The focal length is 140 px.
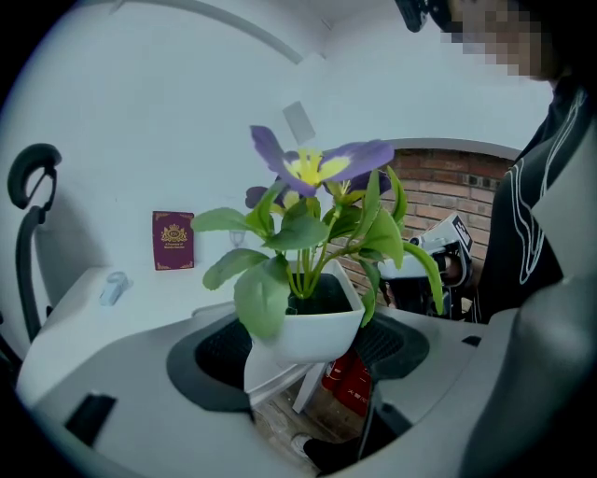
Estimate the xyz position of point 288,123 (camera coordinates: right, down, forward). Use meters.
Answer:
(-0.062, -0.677, 0.695)

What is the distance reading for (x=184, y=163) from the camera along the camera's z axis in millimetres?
426

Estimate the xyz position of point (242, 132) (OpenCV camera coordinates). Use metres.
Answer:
(-0.267, -0.504, 0.549)

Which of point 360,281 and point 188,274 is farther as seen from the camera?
point 360,281

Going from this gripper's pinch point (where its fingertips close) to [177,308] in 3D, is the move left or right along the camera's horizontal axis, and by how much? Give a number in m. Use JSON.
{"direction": "left", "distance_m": 0.370}

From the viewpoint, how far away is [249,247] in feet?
2.33

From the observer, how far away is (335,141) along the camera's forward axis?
64.6 centimetres

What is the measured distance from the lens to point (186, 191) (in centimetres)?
46.0

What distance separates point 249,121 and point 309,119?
0.31 metres

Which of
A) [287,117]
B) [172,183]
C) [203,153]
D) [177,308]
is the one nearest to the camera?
[177,308]

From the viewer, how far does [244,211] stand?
2.153ft

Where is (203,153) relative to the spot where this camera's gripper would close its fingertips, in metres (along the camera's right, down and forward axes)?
(-0.404, -0.406, 0.357)

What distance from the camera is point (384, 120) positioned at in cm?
45.8

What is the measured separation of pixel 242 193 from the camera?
0.63 m

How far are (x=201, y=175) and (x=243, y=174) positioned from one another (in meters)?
0.20

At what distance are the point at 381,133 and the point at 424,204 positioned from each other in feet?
1.22

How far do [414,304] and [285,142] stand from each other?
2.928 feet

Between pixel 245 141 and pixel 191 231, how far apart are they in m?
0.48

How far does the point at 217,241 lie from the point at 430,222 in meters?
0.96

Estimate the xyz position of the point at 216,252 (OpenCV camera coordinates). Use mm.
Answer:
(-383, 66, 599)

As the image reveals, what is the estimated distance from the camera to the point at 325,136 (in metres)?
0.69

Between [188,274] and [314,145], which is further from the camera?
[314,145]

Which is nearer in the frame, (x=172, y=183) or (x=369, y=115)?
(x=172, y=183)

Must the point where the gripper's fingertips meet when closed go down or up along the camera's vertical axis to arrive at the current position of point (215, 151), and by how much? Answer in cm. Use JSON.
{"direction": "up", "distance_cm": 42.6}

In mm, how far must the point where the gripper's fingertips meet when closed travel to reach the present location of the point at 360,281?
716

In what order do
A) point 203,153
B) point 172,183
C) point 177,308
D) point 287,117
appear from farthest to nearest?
point 287,117 → point 203,153 → point 172,183 → point 177,308

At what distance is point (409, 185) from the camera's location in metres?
0.54
